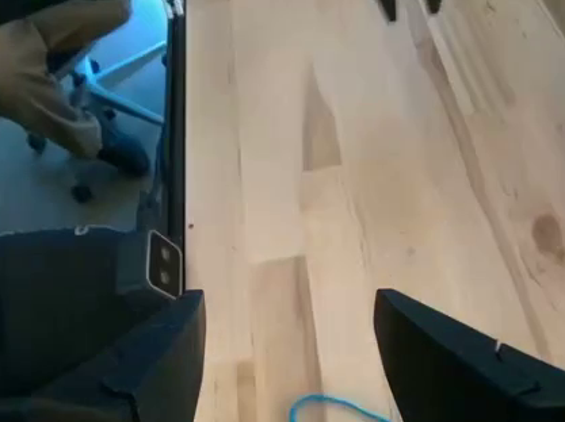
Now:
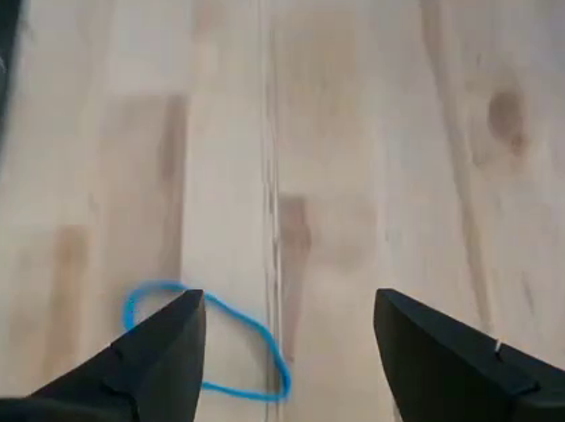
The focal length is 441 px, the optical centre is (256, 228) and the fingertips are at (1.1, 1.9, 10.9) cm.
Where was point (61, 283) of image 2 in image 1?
[241, 401]
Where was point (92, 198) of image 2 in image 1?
[253, 338]
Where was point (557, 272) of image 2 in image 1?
out of view
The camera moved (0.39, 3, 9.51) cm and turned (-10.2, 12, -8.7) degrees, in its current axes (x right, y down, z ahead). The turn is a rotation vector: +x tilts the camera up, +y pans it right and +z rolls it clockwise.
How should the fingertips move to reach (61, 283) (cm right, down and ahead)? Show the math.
Match in image 1: (241, 401)
Lens distortion: small
Corrected for the turn = (241, 401) rotated by (10.2, -12, 8.7) degrees = (130, 309)
Shift in x = 130 - 61 = 69 px
Pixels from centre = 130 - 256 = -126 px
Depth = (focal length * move right - pixels from centre * move ahead) / shift = (441 * 0.39 - (-126) * 9.51) / 69 = (171.99 - (-1198.26)) / 69 = 1370.25 / 69 = 19.9 cm
Right of the camera = (x - centre x) * depth / focal length = (61 - 256) * 19.9 / 441 = -8.8 cm
Down from the camera = (y - centre y) * depth / focal length = (283 - 228) * 19.9 / 441 = 2.5 cm
From the fingertips = (right, down, depth) - fingertips = (-8.8, 2.5, 19.9) - (1.1, 1.9, 10.9) = (-9.9, 0.6, 9.0) cm
Would the fingertips close on that exact spot? no
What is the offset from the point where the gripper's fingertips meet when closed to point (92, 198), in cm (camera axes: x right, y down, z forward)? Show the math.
Match in image 1: (253, 338)
Lens distortion: small
Corrected for the turn = (253, 338) rotated by (10.2, -12, 8.7) degrees = (150, 250)
Shift in x = 150 - 92 = 58 px
Pixels from centre = 150 - 256 = -106 px
Depth = (focal length * move right - pixels from centre * move ahead) / shift = (441 * 0.39 - (-106) * 9.51) / 58 = (171.99 - (-1008.06)) / 58 = 1180.05 / 58 = 20.3 cm
Right of the camera = (x - centre x) * depth / focal length = (92 - 256) * 20.3 / 441 = -7.5 cm
Down from the camera = (y - centre y) * depth / focal length = (198 - 228) * 20.3 / 441 = -1.4 cm
From the fingertips = (right, down, depth) - fingertips = (-7.5, -1.4, 20.3) - (1.1, 1.9, 10.9) = (-8.6, -3.3, 9.4) cm
Would the fingertips close on that exact spot? no
